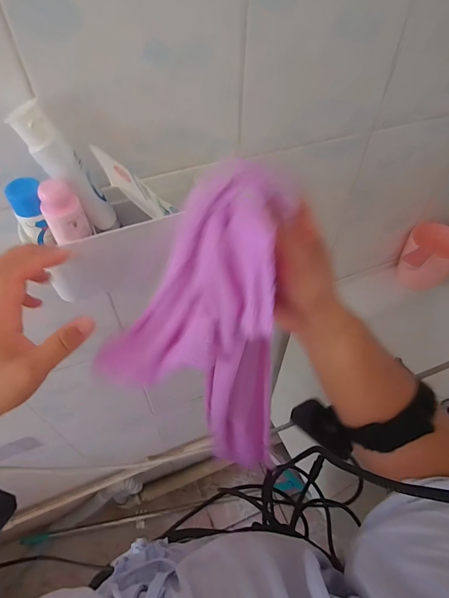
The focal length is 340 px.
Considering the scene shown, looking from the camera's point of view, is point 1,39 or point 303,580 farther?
point 1,39

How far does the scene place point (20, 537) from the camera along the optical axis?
1045 millimetres

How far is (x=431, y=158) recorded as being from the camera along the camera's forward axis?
22.62 inches

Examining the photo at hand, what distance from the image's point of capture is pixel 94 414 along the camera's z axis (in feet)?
2.399

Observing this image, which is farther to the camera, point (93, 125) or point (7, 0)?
point (93, 125)

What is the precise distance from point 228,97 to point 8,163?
0.754 ft

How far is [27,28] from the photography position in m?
0.273

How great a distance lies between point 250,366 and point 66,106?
0.295 metres

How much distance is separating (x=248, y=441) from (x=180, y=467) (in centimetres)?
89.9

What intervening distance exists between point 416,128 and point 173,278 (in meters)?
0.460

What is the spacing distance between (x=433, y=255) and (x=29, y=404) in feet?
2.692

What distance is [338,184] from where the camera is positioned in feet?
1.709

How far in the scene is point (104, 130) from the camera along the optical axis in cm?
34.0

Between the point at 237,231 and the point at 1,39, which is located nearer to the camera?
the point at 237,231

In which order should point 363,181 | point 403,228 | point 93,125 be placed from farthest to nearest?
point 403,228, point 363,181, point 93,125

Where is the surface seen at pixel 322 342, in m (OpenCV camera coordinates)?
(0.080, 0.036, 0.276)

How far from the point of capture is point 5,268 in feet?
0.807

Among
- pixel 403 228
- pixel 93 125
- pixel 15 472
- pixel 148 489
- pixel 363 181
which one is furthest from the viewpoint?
pixel 148 489

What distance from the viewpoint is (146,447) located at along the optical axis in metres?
0.916

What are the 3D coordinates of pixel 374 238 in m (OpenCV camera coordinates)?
(0.286, -0.112, 0.657)

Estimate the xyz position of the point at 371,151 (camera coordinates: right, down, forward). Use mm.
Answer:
(210, -209, 504)

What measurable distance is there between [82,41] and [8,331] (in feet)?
0.822

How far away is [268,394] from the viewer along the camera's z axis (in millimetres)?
358
